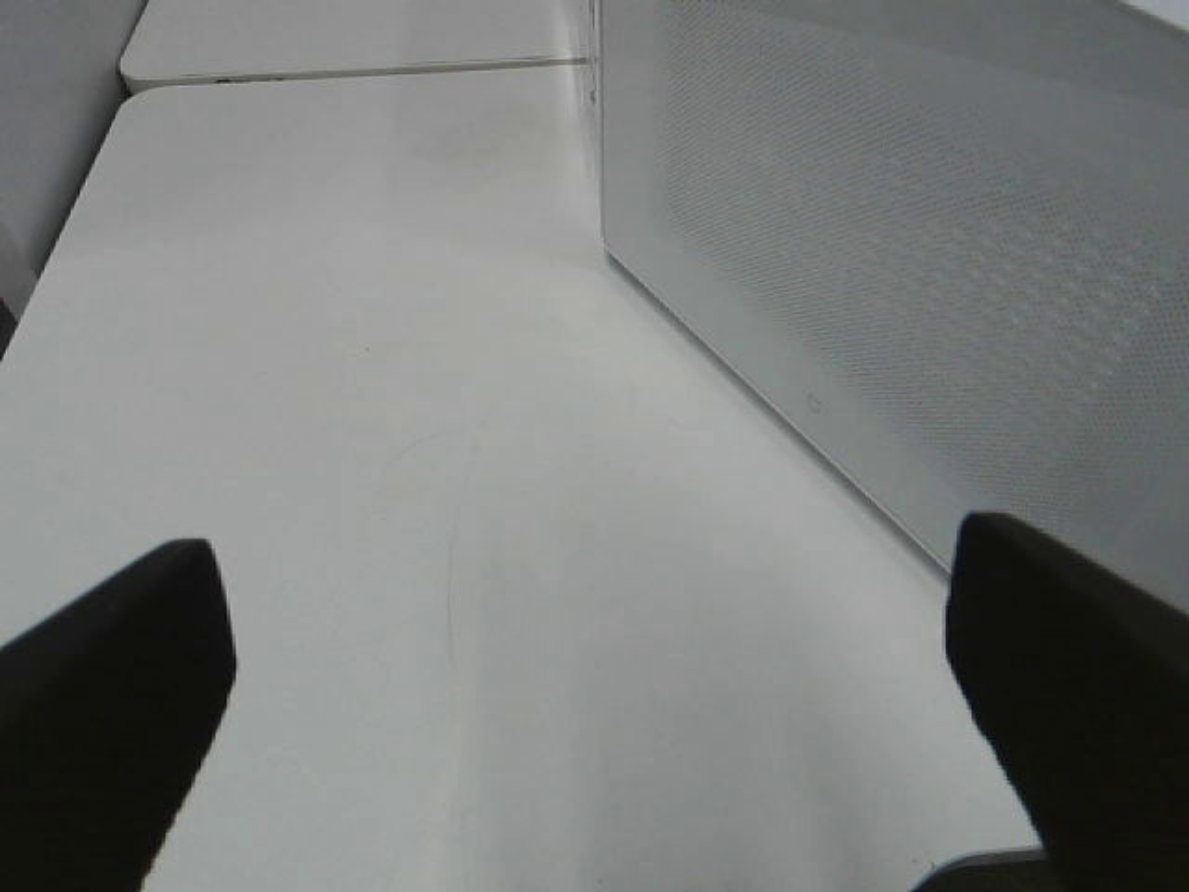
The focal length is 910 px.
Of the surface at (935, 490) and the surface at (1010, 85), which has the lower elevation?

The surface at (935, 490).

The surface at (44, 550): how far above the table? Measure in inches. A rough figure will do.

Approx. 0 inches.

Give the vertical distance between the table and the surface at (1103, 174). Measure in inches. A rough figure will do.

Approx. 8 inches.

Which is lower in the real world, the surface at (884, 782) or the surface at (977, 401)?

The surface at (884, 782).

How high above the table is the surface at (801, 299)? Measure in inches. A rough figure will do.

Approx. 3 inches.

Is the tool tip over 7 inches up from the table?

Yes.

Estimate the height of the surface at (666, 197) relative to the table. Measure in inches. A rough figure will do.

Approx. 3 inches.

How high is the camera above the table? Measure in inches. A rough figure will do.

Approx. 14 inches.

